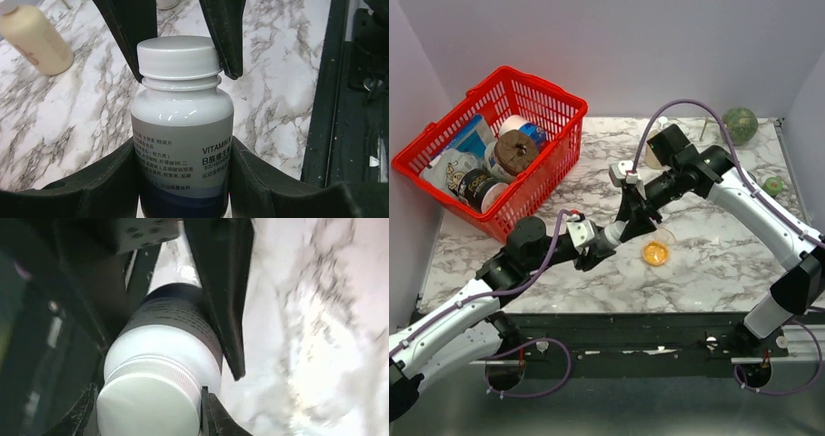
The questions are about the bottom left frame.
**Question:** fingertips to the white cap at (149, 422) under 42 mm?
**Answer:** Yes.

